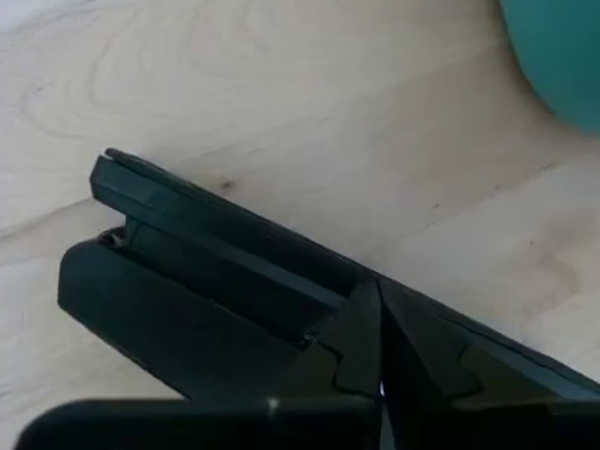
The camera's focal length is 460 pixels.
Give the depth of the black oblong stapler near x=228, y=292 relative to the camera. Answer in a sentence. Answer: The depth of the black oblong stapler near x=228, y=292 is 0.108 m.
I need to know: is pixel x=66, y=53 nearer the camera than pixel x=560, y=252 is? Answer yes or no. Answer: Yes
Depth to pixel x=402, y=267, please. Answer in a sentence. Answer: Pixel x=402, y=267 sits 0.128 m from the camera.
